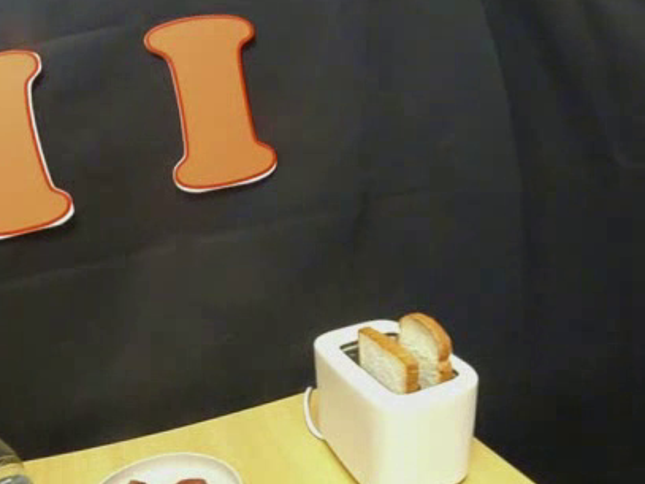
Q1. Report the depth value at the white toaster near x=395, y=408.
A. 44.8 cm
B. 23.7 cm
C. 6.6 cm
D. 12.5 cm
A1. A. 44.8 cm

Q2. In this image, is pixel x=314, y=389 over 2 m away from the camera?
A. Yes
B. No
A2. B. No

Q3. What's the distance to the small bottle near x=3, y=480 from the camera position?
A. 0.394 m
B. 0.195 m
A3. A. 0.394 m

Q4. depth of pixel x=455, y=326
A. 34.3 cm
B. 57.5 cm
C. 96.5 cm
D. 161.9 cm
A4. C. 96.5 cm

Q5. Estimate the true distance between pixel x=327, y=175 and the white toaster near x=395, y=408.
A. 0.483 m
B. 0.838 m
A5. A. 0.483 m

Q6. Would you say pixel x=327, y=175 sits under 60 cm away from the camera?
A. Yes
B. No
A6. B. No

